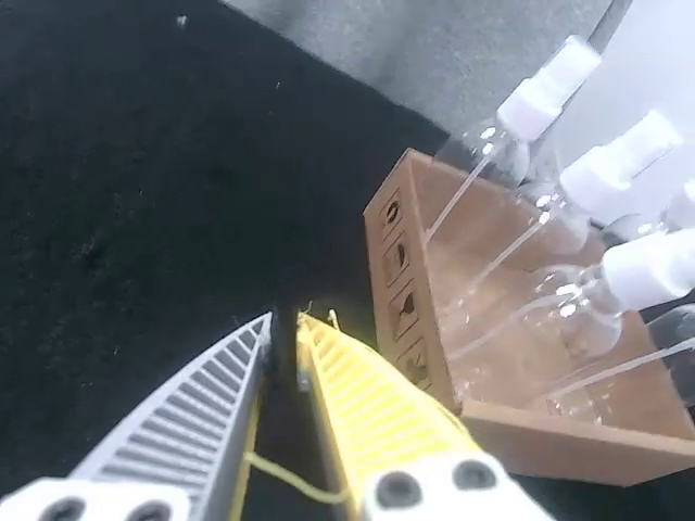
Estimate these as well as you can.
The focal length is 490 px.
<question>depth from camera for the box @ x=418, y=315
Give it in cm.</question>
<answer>22.0 cm</answer>
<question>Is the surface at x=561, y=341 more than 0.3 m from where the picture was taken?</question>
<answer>no</answer>
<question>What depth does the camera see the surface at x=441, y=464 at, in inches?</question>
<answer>3.1 in</answer>
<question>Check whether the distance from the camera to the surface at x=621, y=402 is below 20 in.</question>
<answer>yes</answer>
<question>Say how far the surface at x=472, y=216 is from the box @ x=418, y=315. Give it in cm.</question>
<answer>8.8 cm</answer>
